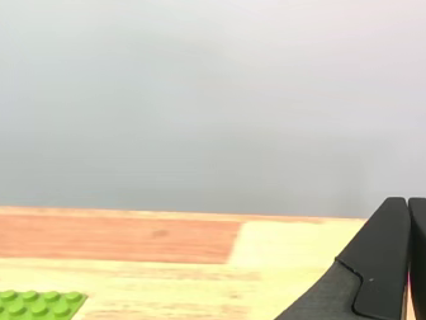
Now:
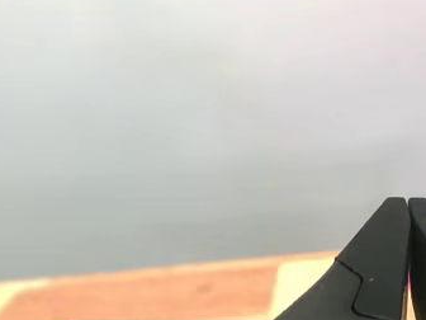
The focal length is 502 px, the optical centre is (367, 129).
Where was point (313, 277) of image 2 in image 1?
[277, 237]
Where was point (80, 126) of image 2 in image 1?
[55, 74]
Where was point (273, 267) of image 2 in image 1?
[236, 223]
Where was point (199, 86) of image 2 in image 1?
[185, 51]
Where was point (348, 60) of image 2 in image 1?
[339, 46]
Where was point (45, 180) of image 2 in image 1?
[7, 126]
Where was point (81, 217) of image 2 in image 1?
[40, 170]
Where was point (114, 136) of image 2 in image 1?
[89, 90]
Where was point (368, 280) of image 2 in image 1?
on the gripper
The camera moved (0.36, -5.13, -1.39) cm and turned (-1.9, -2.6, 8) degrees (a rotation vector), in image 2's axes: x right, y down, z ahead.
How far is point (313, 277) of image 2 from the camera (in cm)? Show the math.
In image 1: (277, 237)
Lens distortion: small
With the camera's turn undone = (277, 237) rotated by (1.9, 2.6, -8) degrees = (315, 229)
Parallax in y = 229 - 277 = -48 px
Pixels from centre = 229 - 129 = 100 px
Depth = (focal length · move down - pixels from centre · move ahead) / parallax = (502 · (-5.13) - 100 · (-1.39)) / (-48) = (-2575.26 - (-139)) / (-48) = -2436.26 / (-48) = 50.8 cm
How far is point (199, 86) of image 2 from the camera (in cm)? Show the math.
In image 1: (185, 51)
Lens distortion: small
With the camera's turn undone = (185, 51) rotated by (1.9, 2.6, -8) degrees = (199, 60)
Parallax in y = 60 - 86 = -26 px
Pixels from centre = 60 - 129 = -69 px
Depth = (focal length · move down - pixels from centre · move ahead) / parallax = (502 · (-5.13) - (-69) · (-1.39)) / (-26) = (-2575.26 - 95.91) / (-26) = -2671.17 / (-26) = 102.7 cm
